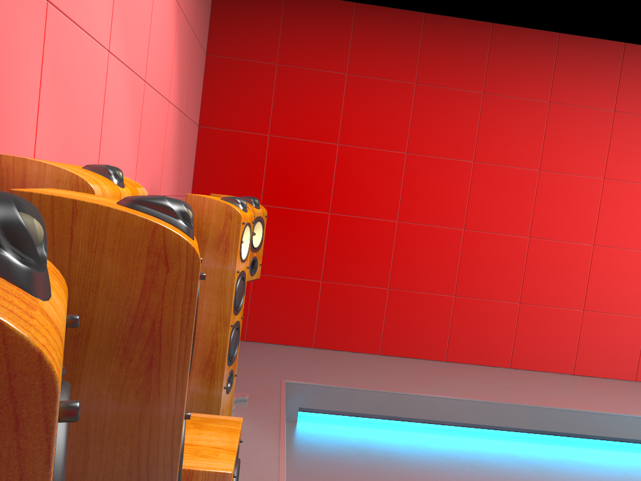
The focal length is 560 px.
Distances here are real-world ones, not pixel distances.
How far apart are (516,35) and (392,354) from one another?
249cm

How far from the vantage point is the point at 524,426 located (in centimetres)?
340

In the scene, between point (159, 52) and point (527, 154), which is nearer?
point (159, 52)

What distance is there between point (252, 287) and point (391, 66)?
1.87m

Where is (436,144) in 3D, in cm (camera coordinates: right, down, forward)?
(84, -69, 403)

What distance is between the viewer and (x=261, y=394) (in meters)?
3.02

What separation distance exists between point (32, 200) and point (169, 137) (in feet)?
8.15

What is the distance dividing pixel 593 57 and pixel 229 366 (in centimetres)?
351

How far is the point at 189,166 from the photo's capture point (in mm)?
3742

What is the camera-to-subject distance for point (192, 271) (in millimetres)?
714

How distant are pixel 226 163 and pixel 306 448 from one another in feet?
6.60

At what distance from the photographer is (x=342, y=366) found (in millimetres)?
3714

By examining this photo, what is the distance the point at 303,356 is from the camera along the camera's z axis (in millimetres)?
3839

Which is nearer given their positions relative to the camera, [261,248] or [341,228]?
[261,248]

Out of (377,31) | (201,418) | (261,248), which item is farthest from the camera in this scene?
(377,31)

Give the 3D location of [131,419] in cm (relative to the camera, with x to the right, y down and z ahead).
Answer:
(-24, 23, 71)

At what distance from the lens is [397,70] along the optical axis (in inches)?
156

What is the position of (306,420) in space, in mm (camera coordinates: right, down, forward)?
(-85, 1092, 3367)

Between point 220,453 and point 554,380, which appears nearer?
point 220,453

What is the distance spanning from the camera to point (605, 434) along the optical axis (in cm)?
343

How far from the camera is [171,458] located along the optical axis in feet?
2.40

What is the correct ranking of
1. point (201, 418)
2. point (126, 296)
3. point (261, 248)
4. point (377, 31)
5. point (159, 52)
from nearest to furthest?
point (126, 296) < point (201, 418) < point (159, 52) < point (261, 248) < point (377, 31)

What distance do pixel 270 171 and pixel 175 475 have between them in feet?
11.0
